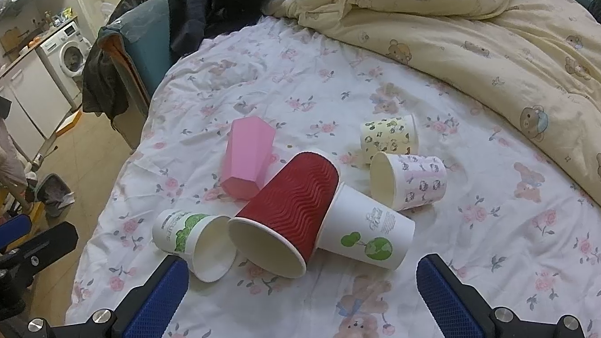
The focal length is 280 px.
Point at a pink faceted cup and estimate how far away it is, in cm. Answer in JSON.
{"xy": [247, 158], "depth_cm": 33.3}
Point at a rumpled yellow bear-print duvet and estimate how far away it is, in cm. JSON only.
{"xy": [516, 36], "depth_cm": 41.4}
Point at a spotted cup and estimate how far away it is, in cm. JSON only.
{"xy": [389, 139], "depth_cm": 31.8}
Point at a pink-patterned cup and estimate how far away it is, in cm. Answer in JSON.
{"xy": [408, 181], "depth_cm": 26.2}
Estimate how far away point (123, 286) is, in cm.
27.9
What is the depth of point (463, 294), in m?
0.07
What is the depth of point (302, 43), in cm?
61.3
